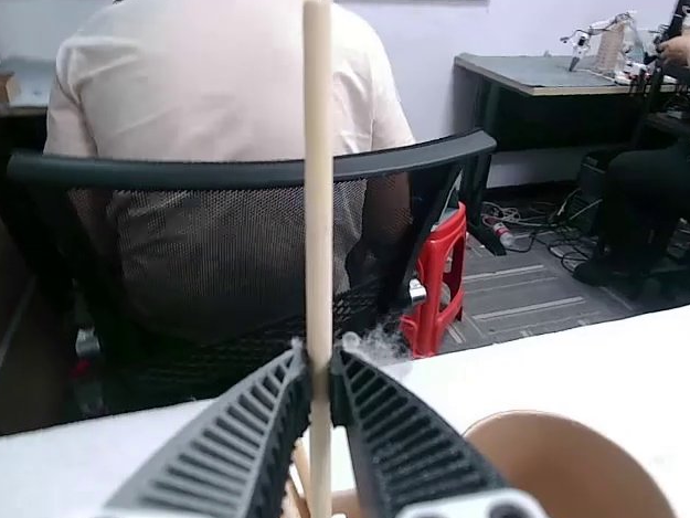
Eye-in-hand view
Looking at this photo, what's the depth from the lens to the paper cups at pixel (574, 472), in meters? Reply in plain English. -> The paper cups at pixel (574, 472) appears at a camera distance of 0.198 meters.
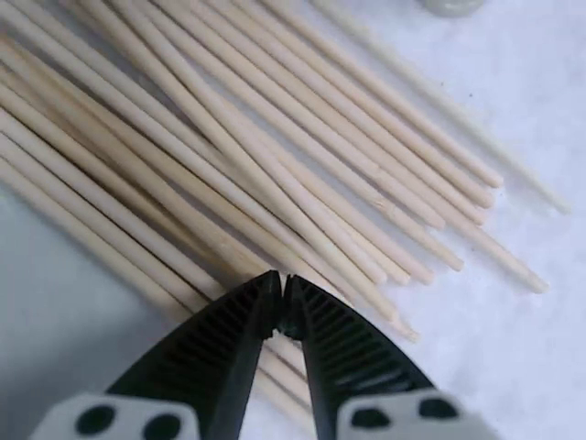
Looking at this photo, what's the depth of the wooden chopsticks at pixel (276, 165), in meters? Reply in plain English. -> The wooden chopsticks at pixel (276, 165) appears at a camera distance of 0.143 meters.
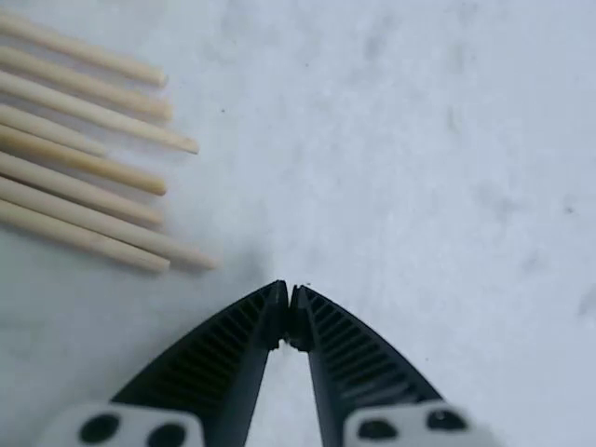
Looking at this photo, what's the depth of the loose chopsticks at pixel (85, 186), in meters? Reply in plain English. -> The loose chopsticks at pixel (85, 186) appears at a camera distance of 0.126 meters.
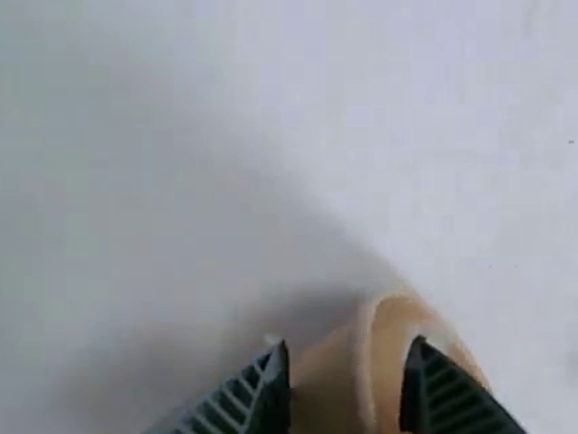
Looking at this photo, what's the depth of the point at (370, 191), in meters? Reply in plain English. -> The point at (370, 191) appears at a camera distance of 0.143 meters.
